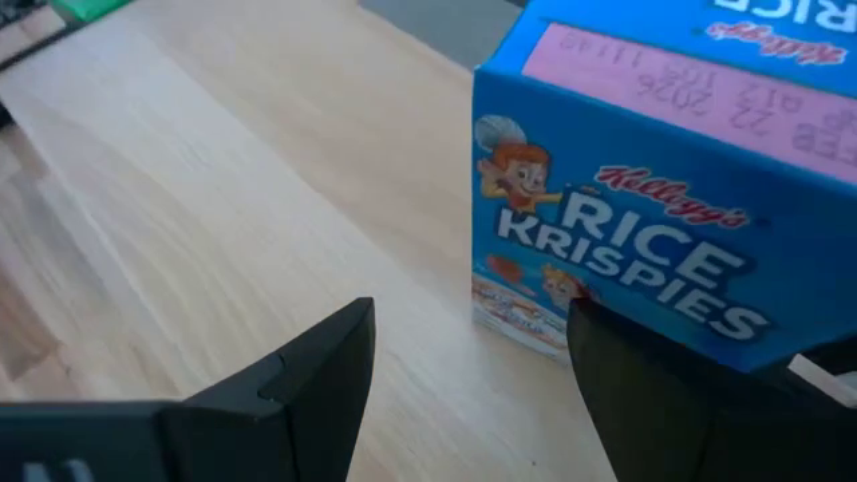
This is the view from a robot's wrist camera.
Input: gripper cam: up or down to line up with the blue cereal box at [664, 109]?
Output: up
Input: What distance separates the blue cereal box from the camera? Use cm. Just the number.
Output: 6
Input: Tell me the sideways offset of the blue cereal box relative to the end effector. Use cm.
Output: 2 to the right
